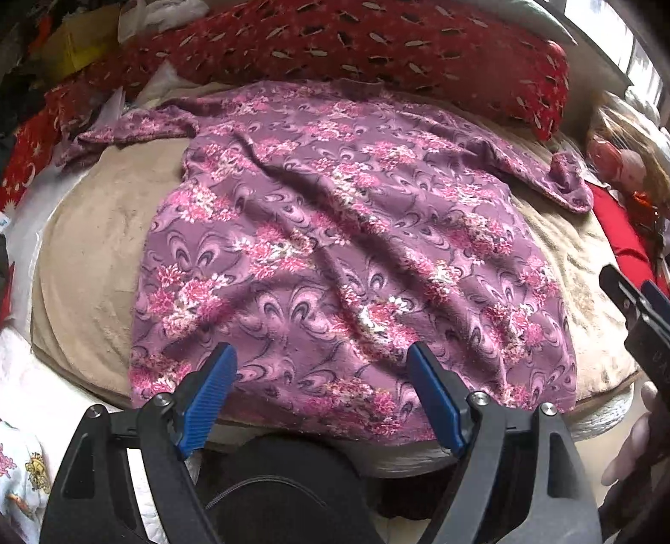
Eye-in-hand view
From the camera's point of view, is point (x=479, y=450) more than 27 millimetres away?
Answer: Yes.
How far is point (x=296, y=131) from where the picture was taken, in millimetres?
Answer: About 307 millimetres.
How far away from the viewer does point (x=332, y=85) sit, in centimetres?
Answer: About 37.3 centimetres.
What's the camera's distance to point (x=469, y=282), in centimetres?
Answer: About 20.6 centimetres.
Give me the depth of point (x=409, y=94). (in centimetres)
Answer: About 45.0 centimetres.
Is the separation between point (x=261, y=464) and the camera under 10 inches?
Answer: Yes.
